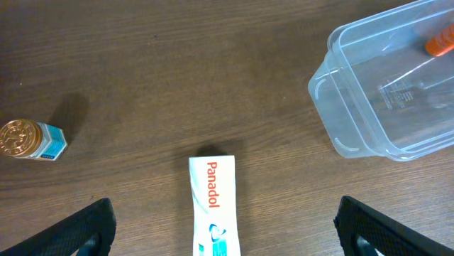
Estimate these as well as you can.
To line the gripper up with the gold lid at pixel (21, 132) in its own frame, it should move 20.9 centimeters left and 3.3 centimeters down.
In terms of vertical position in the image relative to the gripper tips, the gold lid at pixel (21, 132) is further up.
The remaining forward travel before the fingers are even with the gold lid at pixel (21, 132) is 13.5 centimeters.
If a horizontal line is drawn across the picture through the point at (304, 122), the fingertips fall below it.
